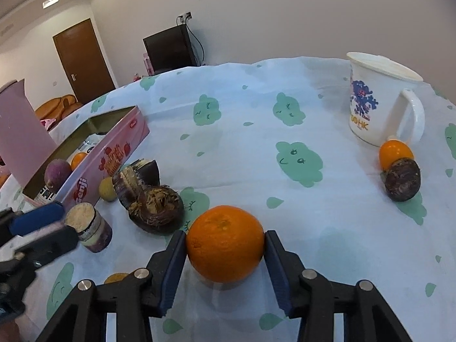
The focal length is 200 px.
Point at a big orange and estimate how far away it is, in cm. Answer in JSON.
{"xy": [225, 247], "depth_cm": 9.9}
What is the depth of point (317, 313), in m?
0.053
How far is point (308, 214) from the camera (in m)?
0.146
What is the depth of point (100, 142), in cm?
20.6
